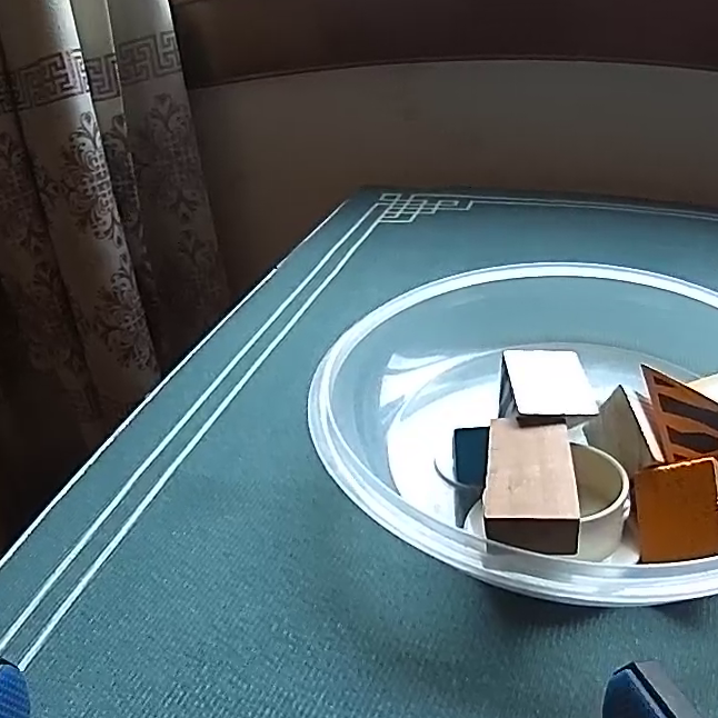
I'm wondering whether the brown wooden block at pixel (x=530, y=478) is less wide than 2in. Yes
